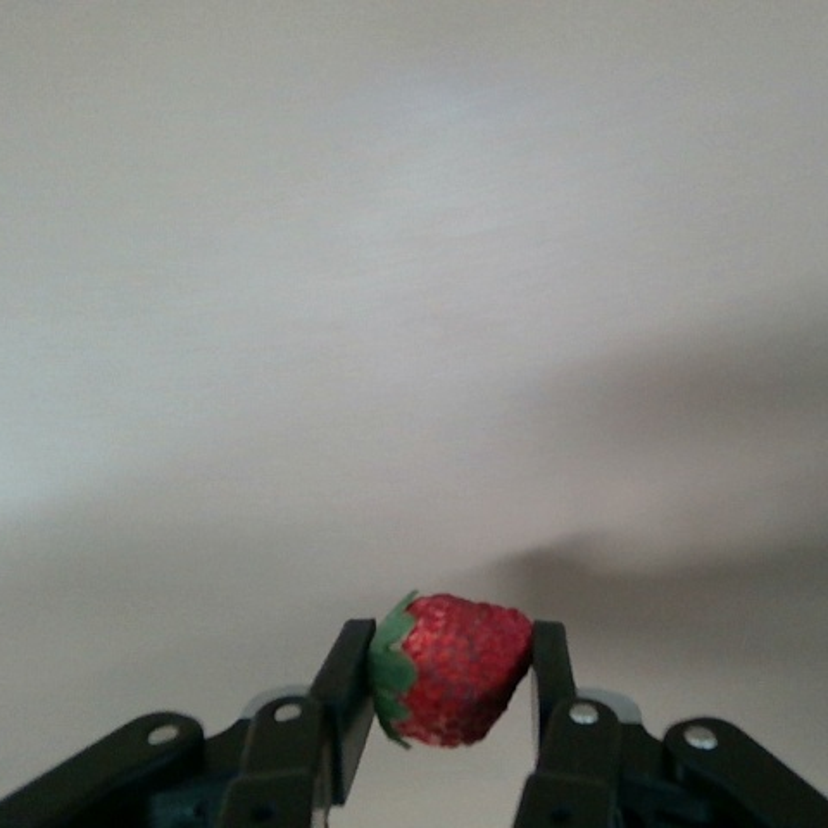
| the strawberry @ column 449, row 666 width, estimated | 1.3 in |
